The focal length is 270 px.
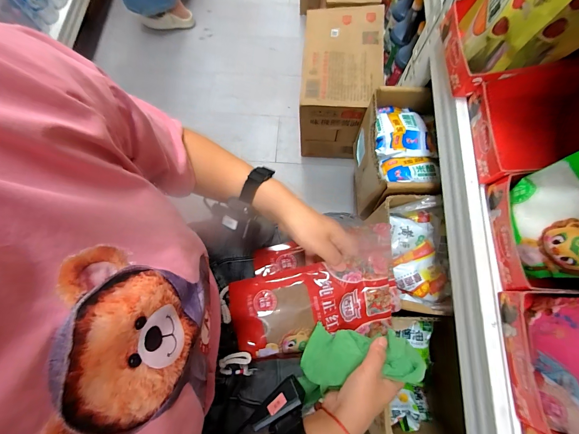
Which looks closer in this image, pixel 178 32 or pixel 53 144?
pixel 53 144

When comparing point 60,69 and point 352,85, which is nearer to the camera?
point 60,69

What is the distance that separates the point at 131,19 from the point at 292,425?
155.4 centimetres

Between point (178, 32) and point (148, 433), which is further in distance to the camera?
point (178, 32)

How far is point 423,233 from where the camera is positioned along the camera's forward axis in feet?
1.882

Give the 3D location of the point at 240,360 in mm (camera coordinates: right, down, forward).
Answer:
(-69, 202, 378)

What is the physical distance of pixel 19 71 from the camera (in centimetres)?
15.3

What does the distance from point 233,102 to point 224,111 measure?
5.6 centimetres

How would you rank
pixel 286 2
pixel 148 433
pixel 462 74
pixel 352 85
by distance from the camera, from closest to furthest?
pixel 148 433
pixel 462 74
pixel 352 85
pixel 286 2

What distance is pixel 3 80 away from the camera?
5.77 inches

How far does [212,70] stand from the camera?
1173 millimetres

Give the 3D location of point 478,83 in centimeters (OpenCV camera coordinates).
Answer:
(28.4, -20.1, 40.2)

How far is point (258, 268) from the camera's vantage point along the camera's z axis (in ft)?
1.436

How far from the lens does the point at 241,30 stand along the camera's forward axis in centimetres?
123.2

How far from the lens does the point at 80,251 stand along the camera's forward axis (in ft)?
0.572

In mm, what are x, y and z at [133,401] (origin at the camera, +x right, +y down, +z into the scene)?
(-106, 125, 182)

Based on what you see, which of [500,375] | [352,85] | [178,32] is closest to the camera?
[500,375]

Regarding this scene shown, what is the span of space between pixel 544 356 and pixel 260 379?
353 millimetres

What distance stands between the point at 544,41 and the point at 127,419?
23.70 inches

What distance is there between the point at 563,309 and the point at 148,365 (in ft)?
1.410

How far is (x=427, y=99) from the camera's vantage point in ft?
2.036

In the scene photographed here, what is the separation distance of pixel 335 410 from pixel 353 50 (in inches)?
35.24

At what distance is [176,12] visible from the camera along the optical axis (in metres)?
1.151
